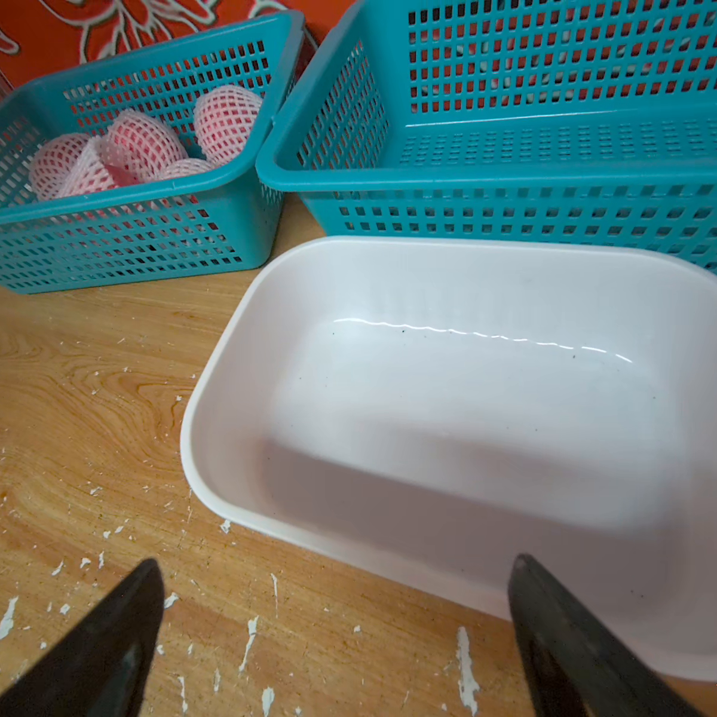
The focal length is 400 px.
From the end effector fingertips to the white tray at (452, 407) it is 16 cm.
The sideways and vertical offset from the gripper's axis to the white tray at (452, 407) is 7 cm right and 5 cm down.
